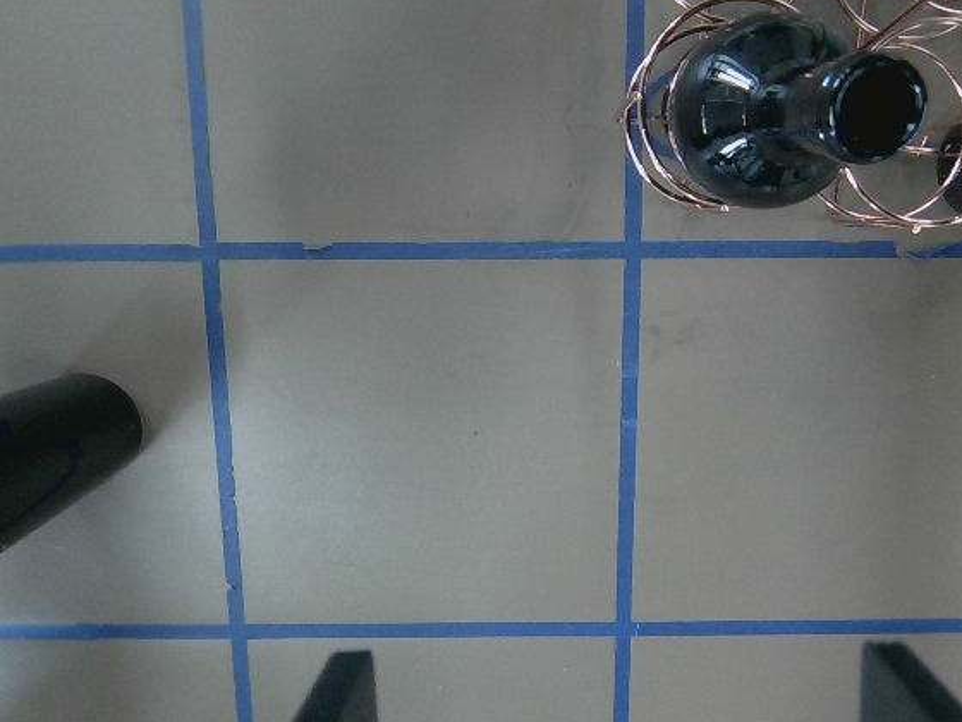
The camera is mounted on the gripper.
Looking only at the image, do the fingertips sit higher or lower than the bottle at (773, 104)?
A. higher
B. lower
B.
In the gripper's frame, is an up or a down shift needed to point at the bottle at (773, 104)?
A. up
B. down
A.
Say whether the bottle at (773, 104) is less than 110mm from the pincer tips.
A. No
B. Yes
A.
